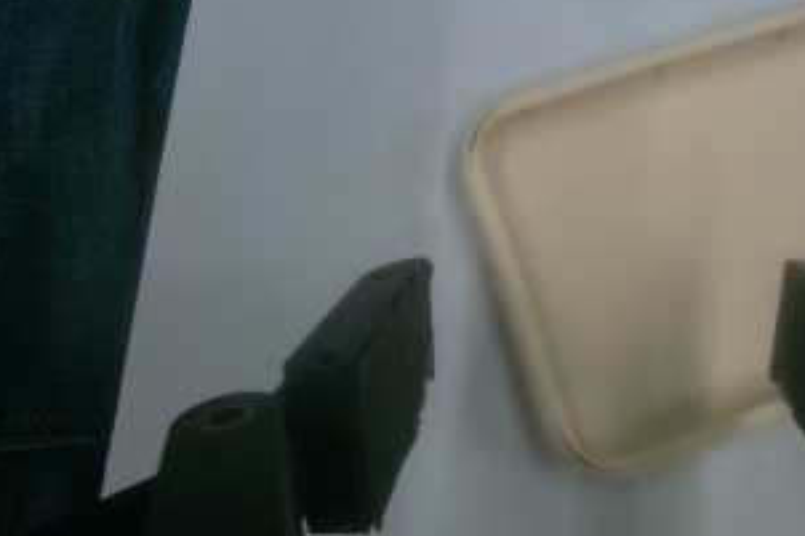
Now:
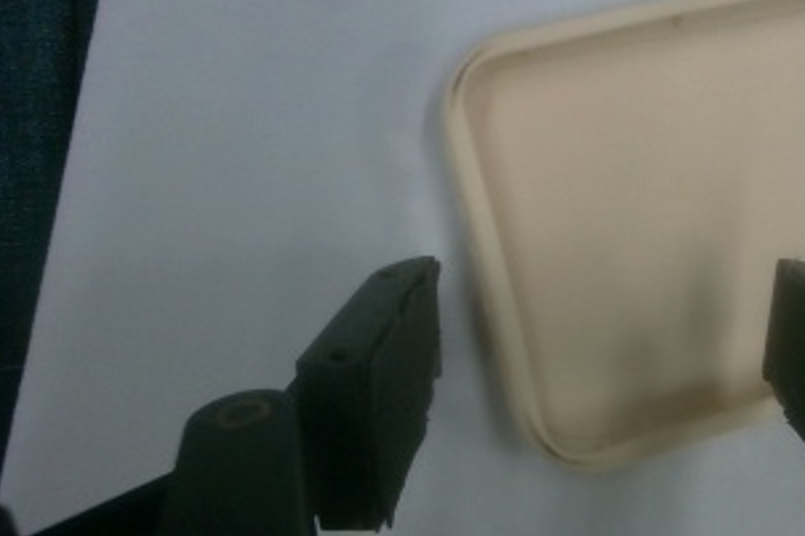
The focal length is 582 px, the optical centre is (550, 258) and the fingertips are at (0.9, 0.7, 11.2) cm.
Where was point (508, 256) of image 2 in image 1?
[530, 287]
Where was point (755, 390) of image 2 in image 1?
[766, 393]
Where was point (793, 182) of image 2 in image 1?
[776, 198]
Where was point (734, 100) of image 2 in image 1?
[716, 132]
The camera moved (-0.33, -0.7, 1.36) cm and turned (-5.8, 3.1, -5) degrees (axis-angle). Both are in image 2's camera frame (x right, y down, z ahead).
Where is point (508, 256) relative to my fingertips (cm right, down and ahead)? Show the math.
Same point in image 1: (530, 287)
Lens distortion: small
Without the rotation = (530, 287) rotated by (5.8, -3.1, 5) degrees = (499, 225)
Shift in y = 225 − 256 = -31 px
Pixels from centre = 225 − 258 = -33 px
Depth = (focal length × move down − pixels from centre × move ahead) / shift = (582 × (-0.7) − (-33) × 1.36) / (-31) = (-407.4 − (-44.88)) / (-31) = -362.52 / (-31) = 11.7 cm
Right of the camera = (x − centre x) × depth / focal length = (508 − 550) × 11.7 / 582 = -0.8 cm
Down from the camera = (y − centre y) × depth / focal length = (256 − 258) × 11.7 / 582 = 0.0 cm
Offset = (right, down, depth) − fingertips = (-0.8, 0.0, 11.7) − (0.9, 0.7, 11.2) = (-1.7, -0.7, 0.5) cm
Would closing now pinch that exact spot? maybe
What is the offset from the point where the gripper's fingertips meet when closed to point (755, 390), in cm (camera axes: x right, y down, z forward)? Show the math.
Same point in image 1: (766, 393)
Lens distortion: small
Without the rotation = (766, 393) rotated by (5.8, -3.1, 5) degrees = (718, 347)
Shift in y = 347 − 390 = -43 px
Pixels from centre = 347 − 258 = 89 px
Depth = (focal length × move down − pixels from centre × move ahead) / shift = (582 × (-0.7) − 89 × 1.36) / (-43) = (-407.4 − 121.04) / (-43) = -528.44 / (-43) = 12.3 cm
Right of the camera = (x − centre x) × depth / focal length = (755 − 550) × 12.3 / 582 = 4.3 cm
Down from the camera = (y − centre y) × depth / focal length = (390 − 258) × 12.3 / 582 = 2.8 cm
Offset = (right, down, depth) − fingertips = (4.3, 2.8, 12.3) − (0.9, 0.7, 11.2) = (3.4, 2.1, 1.1) cm
Would closing now pinch that exact spot? no
